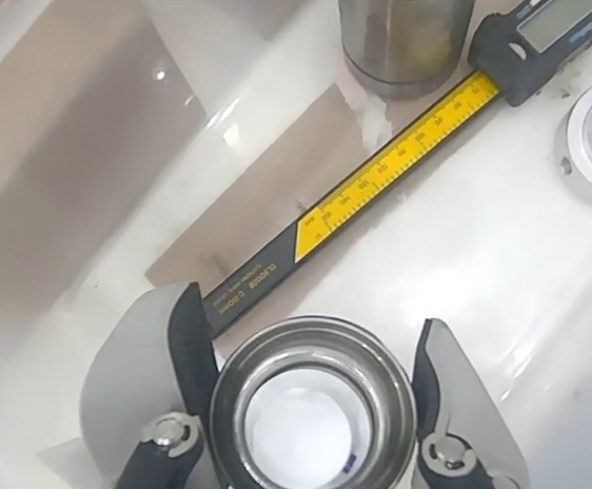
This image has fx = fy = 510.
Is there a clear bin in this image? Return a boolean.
false
